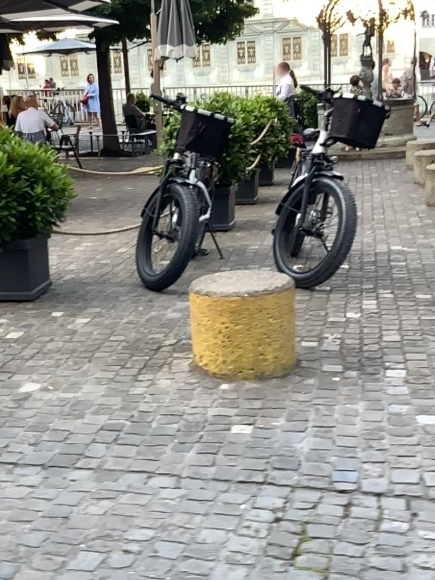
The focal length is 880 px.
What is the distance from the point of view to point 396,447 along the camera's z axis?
3.26m

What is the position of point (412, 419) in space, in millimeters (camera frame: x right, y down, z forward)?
(778, 518, 3520)

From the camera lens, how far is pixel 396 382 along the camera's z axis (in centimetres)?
393

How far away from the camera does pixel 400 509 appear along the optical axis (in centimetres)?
277

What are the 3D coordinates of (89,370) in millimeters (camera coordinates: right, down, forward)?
(-629, 393, 4244)

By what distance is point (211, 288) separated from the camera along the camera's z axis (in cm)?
405

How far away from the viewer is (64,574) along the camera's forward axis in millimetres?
2401

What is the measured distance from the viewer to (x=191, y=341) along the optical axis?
13.2 feet

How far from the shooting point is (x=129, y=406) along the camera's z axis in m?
3.74

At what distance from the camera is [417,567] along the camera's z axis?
2.42 meters

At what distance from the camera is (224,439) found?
11.1ft

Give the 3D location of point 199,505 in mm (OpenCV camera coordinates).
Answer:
(-57, 705, 2830)
